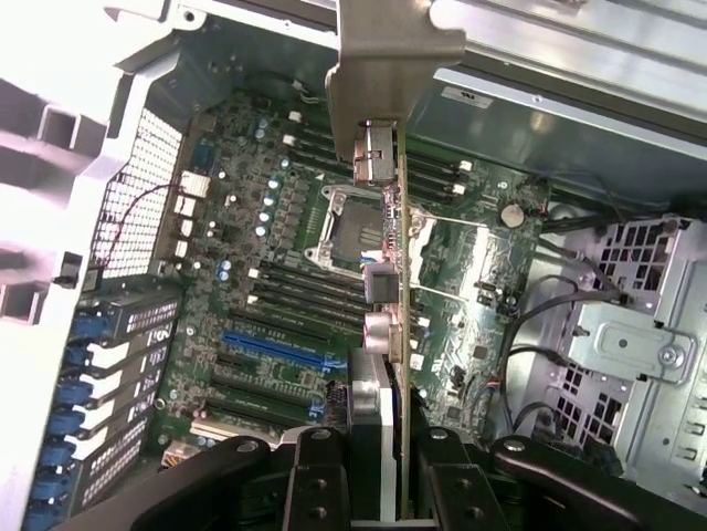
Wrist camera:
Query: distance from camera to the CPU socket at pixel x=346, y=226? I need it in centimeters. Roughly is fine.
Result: 37 cm
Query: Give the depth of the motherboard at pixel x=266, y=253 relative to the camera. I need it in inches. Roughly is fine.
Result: 15 in
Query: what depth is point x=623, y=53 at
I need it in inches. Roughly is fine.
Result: 15 in
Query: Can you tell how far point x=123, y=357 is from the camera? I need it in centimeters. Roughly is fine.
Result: 29 cm
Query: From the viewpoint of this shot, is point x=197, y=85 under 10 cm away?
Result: No
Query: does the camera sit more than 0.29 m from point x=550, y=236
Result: Yes
